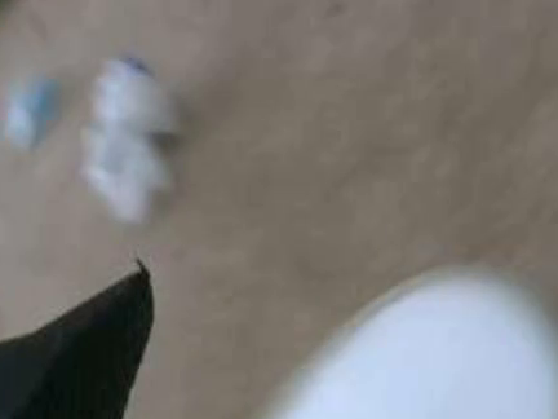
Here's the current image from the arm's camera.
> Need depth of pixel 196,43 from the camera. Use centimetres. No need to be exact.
73cm
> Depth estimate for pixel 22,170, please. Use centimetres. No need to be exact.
100cm
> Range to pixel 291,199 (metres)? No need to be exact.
0.47m
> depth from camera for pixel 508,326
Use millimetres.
268mm
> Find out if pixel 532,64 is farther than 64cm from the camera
No
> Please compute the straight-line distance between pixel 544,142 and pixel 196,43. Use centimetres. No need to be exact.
48cm
